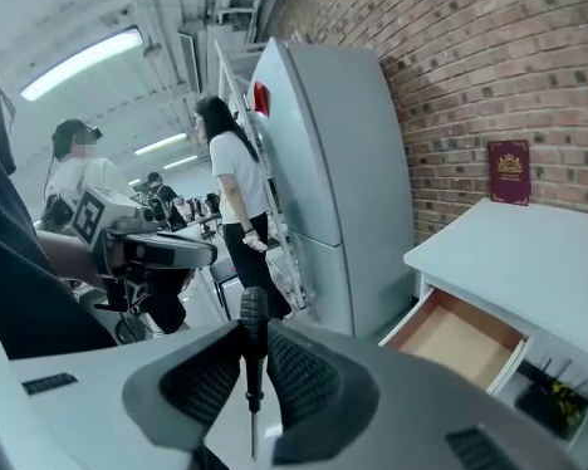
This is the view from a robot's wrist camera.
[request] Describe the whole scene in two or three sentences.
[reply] This is a wide-angle indoor view of a bright workspace, with a tall fridge and a brick-patterned wall on the right. Several people are on the left under ceiling lights, and a white desk with an open drawer stands on the right. In the foreground, dark gripper fingers hold a slim tool pointing downward.
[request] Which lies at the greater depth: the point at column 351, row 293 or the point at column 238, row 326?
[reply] The point at column 351, row 293.
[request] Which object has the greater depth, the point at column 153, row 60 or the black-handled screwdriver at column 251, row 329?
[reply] The point at column 153, row 60.
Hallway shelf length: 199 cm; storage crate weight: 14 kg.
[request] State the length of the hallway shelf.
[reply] 199 cm
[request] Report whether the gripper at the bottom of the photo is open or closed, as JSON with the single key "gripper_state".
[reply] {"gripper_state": "closed"}
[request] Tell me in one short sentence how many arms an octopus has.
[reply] An octopus has eight arms.
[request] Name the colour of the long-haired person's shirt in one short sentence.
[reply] The long-haired person's shirt is white.
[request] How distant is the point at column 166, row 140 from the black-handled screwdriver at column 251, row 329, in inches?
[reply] Around 170.5 inches.
